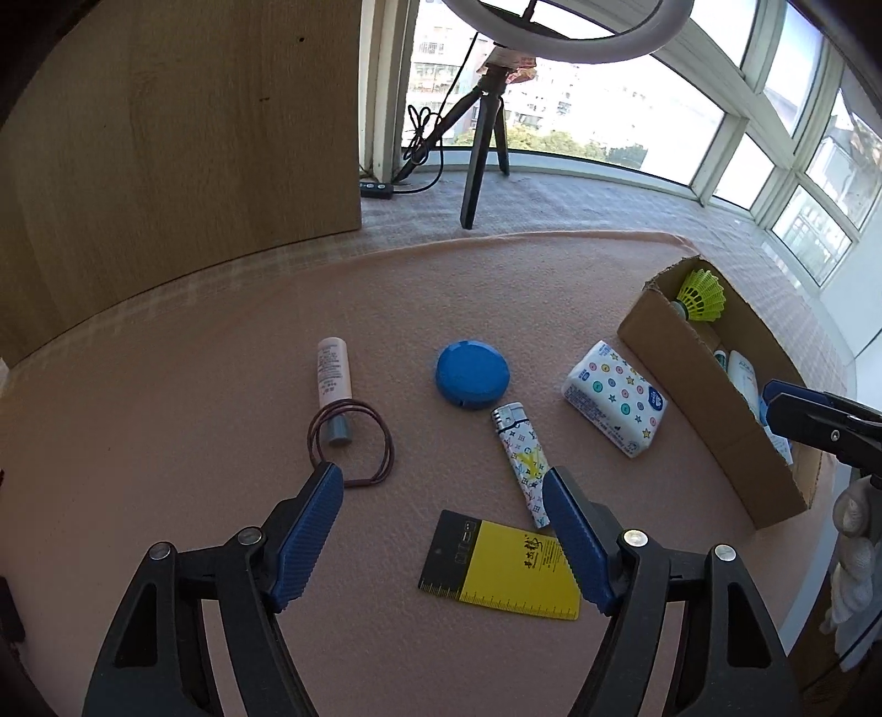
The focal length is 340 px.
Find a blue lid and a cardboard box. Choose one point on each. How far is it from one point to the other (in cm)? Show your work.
Blue lid: pixel (473, 374), depth ≈ 22.4 cm
Cardboard box: pixel (672, 347), depth ≈ 23.3 cm
Offset across the image ≈ 17.0 cm
Depth offset = 23.3 − 22.4 = 0.9 cm
Straight-line distance = √(offset across the image² + depth offset²) = √(17.0² + 0.9²) = 17.0 cm
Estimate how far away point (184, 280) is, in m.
0.26
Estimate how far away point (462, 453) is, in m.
0.21
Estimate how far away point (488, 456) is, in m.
0.21
